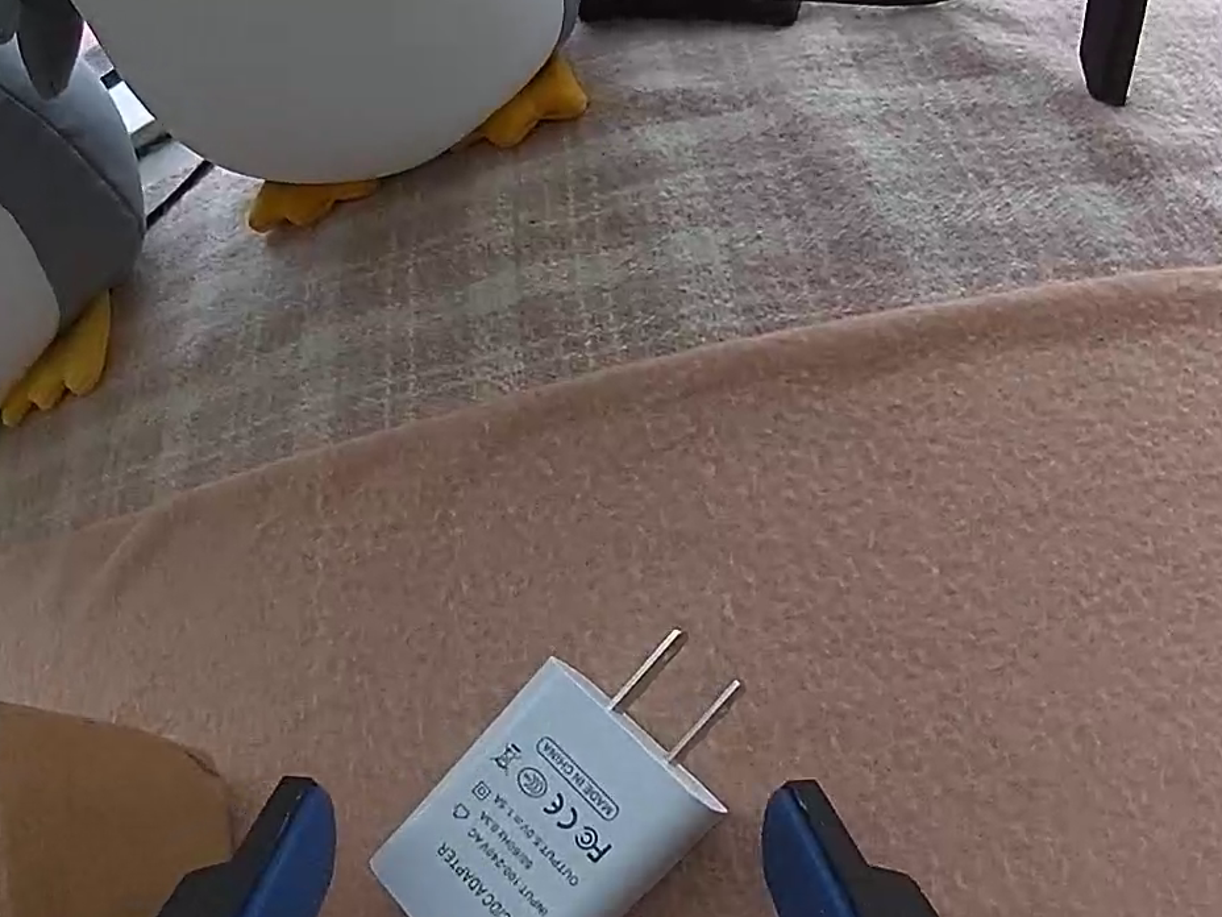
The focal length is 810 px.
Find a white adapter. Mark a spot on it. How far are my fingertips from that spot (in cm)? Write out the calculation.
Where the fingertips would meet: pixel (552, 803), depth ≈ 12.9 cm
White adapter: pixel (555, 830), depth ≈ 11.6 cm
Forward = object depth - fingertip depth = 11.6 - 12.9 = -1.3 cm
Right of the fingertips ≈ 0.0 cm
Down from the fingertips ≈ 0.0 cm
Total distance = sqrt(forward^2 + right^2 + down^2) = sqrt((-1.3)^2 + 0.0^2 + 0.0^2) = 1.3 cm
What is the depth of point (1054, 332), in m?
0.132
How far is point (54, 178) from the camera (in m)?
0.189
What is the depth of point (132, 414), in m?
0.217
